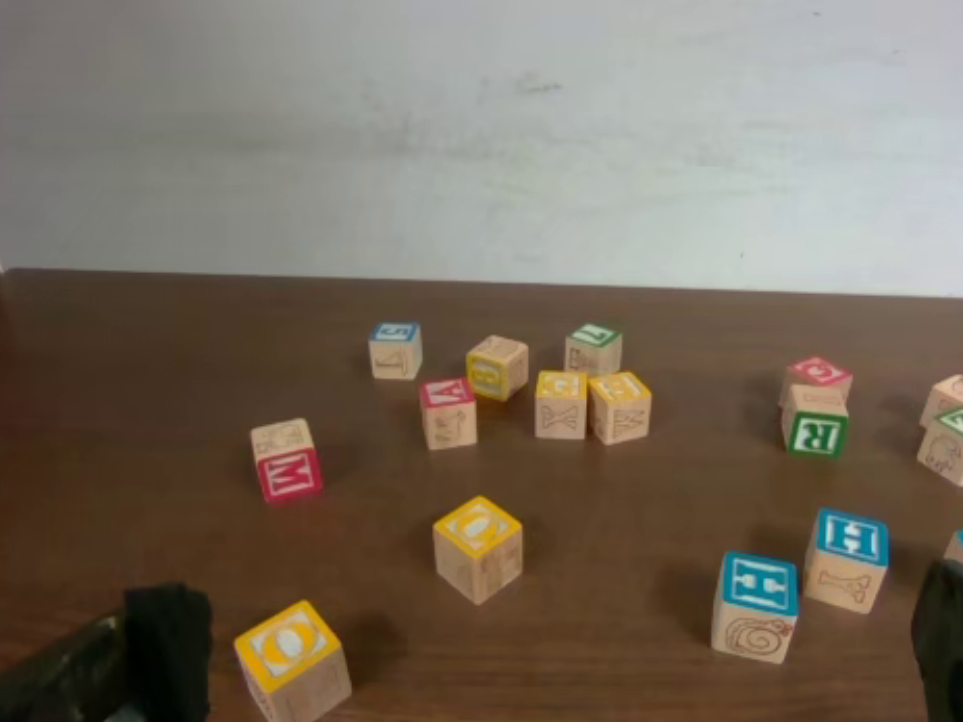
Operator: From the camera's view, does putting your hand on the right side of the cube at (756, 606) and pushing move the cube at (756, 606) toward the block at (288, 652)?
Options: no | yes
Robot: yes
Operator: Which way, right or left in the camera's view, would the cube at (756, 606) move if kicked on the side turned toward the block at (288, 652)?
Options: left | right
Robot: right
